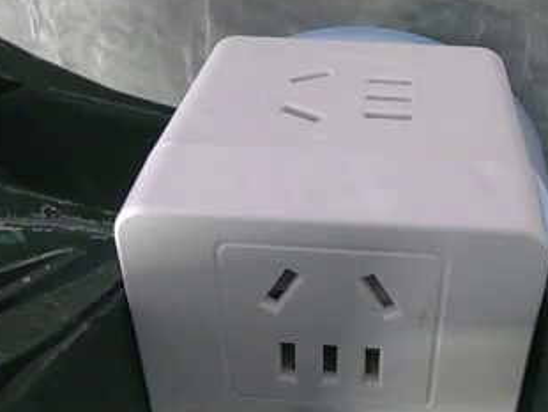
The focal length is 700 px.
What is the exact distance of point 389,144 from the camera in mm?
102

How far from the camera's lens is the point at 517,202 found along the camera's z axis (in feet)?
0.296

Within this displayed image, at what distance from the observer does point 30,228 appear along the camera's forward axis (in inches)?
6.38

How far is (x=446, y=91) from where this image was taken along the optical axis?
11.4cm

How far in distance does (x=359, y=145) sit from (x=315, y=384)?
0.036 meters

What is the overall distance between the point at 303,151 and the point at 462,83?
0.114 feet

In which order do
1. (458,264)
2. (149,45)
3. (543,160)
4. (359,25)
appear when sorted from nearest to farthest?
(458,264), (543,160), (359,25), (149,45)

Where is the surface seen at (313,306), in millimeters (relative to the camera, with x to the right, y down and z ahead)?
(6, 14, 98)

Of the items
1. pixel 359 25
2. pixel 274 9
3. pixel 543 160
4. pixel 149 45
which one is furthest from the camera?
pixel 149 45

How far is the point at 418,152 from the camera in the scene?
100 mm

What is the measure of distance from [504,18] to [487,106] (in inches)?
2.59

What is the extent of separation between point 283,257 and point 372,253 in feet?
0.039

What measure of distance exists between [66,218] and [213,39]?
0.125 meters

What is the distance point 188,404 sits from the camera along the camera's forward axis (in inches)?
4.50

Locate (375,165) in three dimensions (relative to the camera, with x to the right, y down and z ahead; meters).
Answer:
(0.014, -0.006, 0.098)

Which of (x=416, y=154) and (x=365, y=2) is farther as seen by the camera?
(x=365, y=2)

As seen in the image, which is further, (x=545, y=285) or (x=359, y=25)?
(x=359, y=25)

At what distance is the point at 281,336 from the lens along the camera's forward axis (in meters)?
0.102

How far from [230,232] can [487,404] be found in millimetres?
47

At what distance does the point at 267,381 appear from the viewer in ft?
0.354

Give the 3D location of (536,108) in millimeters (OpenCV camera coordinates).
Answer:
(69, -25, 174)

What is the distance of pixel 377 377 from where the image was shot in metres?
0.104

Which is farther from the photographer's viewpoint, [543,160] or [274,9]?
[274,9]
